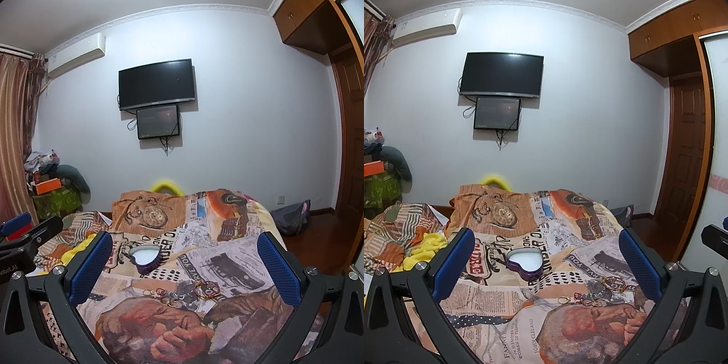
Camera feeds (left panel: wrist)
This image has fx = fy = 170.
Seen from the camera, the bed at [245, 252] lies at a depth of 45 cm.
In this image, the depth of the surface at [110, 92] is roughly 154 cm.
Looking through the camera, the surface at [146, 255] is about 48 cm away.
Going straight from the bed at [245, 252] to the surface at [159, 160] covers 135 cm.
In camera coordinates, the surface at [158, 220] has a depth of 84 cm.
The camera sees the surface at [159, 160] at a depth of 167 cm.
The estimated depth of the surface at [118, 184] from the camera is 177 cm.
